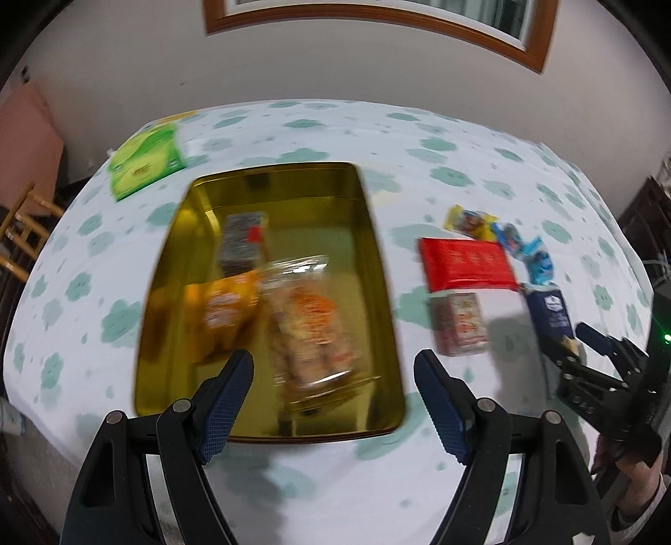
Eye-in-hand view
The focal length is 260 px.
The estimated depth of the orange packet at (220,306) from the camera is 0.170 m.
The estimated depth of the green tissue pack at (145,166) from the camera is 0.277 m.
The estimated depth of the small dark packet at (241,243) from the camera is 0.209 m.
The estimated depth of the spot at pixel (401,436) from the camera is 0.161 m.
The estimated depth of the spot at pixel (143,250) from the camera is 0.241 m.
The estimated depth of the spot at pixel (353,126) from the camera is 0.384 m.
